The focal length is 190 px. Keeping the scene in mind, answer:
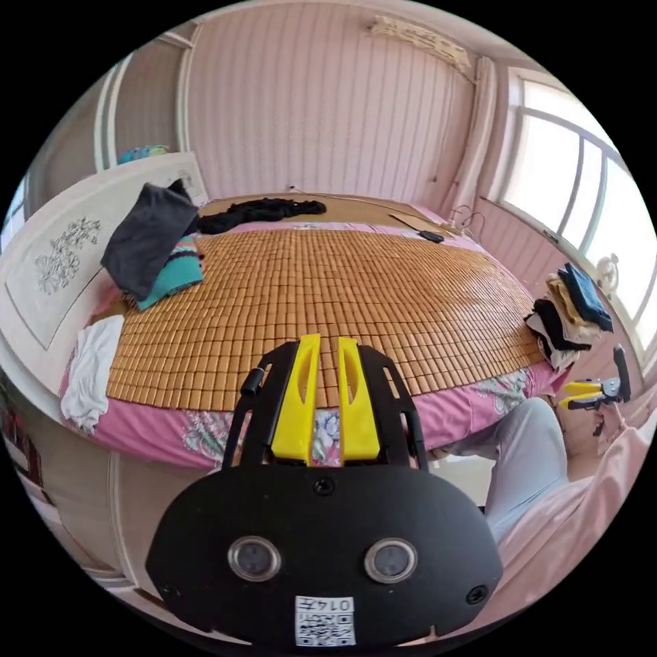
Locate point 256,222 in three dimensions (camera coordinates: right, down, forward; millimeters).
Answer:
(-459, -712, 1039)

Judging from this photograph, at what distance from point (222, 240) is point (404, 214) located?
4.999 ft

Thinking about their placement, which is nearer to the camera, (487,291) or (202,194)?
(487,291)

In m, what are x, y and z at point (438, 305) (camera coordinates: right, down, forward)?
(0.408, -0.112, 0.655)

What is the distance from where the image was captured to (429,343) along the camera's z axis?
526 millimetres

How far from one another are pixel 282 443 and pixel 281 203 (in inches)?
57.93

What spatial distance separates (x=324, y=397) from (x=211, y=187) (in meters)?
2.464

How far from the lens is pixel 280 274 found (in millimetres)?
674

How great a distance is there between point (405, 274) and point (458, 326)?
317mm

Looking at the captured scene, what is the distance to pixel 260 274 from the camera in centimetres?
66.4

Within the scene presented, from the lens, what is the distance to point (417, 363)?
1.577 feet

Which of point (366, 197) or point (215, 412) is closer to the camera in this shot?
point (215, 412)

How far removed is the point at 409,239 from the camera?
106.5 cm

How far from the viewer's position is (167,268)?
1.669 feet

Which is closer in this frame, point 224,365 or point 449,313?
point 224,365

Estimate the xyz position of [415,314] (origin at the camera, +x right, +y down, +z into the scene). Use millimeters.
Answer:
(284, -70, 607)

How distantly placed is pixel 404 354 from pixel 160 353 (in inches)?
26.81

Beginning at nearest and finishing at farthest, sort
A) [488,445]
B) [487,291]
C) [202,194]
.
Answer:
[488,445], [487,291], [202,194]

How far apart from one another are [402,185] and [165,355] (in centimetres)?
267.1

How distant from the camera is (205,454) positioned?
0.982 feet

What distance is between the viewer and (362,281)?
2.276ft

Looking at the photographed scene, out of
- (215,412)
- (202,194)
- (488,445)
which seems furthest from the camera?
(202,194)

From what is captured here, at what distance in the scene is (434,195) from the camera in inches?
74.98
